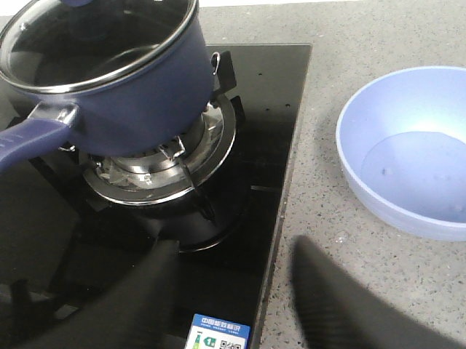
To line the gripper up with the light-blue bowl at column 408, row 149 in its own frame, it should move 0.161 m to the right and 0.030 m down.
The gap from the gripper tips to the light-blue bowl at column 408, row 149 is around 0.269 m.
